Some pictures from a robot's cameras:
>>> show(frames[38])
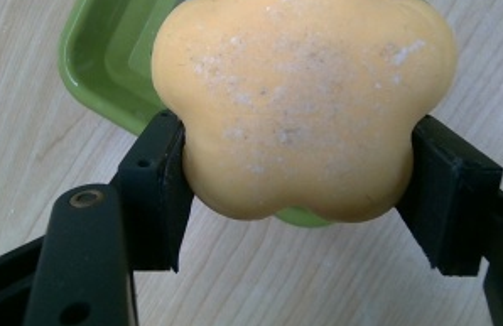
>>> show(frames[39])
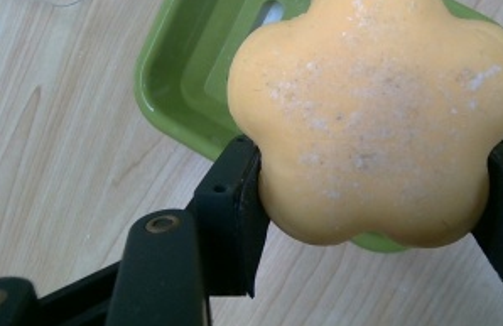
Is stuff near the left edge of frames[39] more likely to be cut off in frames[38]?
yes
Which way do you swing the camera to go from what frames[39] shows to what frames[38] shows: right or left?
right
